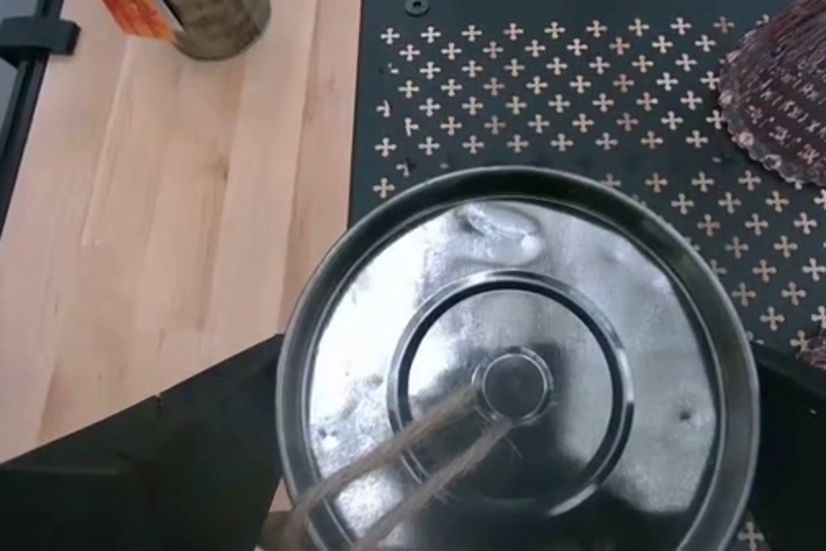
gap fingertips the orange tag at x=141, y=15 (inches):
14
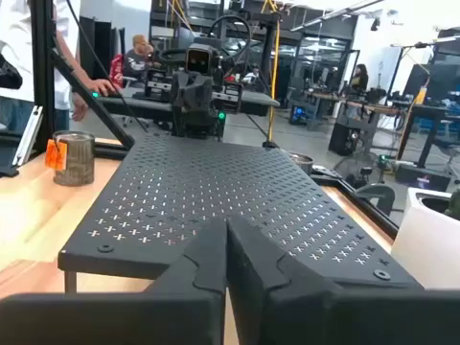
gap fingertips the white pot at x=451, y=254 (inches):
12
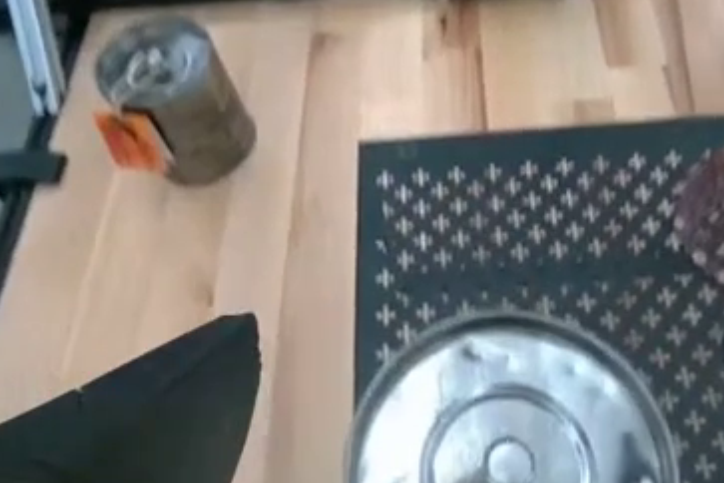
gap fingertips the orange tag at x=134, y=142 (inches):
15
